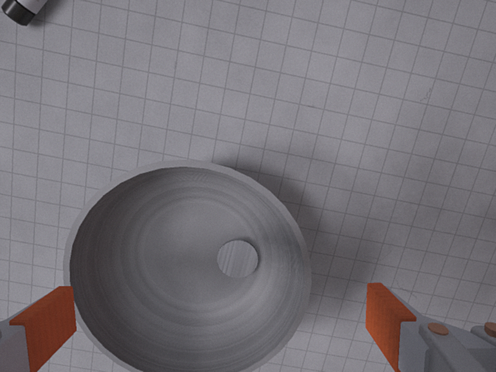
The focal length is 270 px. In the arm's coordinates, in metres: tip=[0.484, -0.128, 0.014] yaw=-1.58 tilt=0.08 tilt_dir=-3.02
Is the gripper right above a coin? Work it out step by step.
Coin: at (237, 258)
Going straight down, the gripper lands at: (228, 248)
Gap right in the image ~ 0.005 m
Gap up in the image ~ -0.006 m
Image right, in the arm's axes = (cos(yaw), sin(yaw)) = (cos(-1.58), sin(-1.58)) = (-0.009, -1.000)
Image up, in the arm's axes = (-sin(yaw), cos(yaw)) = (1.000, -0.009)
Move = gap right * image right + gap up * image up = 0.005 * (-0.009, -1.000) + (-0.006) * (1.000, -0.009) = (-0.006, -0.005) m
Target = tip + move = (0.484, -0.128) + (-0.006, -0.005) = (0.478, -0.133) m
Length of the move = sqrt((-0.006)**2 + (-0.005)**2) = 0.008 m
Lined up (within 0.02 m)? 0.008 < 0.02, so yes
